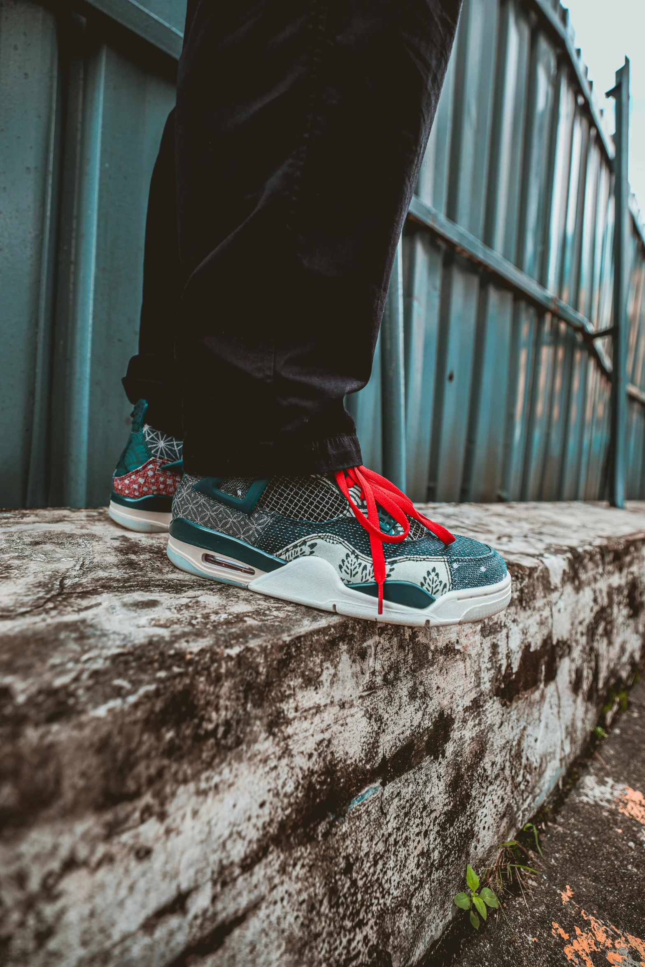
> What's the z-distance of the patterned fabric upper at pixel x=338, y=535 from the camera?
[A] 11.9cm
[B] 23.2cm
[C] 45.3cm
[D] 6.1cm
C
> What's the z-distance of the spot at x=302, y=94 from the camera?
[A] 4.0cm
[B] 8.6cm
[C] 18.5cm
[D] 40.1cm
D
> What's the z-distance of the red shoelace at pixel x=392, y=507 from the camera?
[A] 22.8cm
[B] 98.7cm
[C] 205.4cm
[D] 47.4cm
D
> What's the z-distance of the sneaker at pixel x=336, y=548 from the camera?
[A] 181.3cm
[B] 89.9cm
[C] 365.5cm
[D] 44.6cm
D
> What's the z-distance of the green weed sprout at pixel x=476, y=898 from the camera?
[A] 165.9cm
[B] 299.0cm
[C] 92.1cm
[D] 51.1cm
D
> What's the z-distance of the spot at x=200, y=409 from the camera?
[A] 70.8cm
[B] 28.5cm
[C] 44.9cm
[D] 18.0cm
C
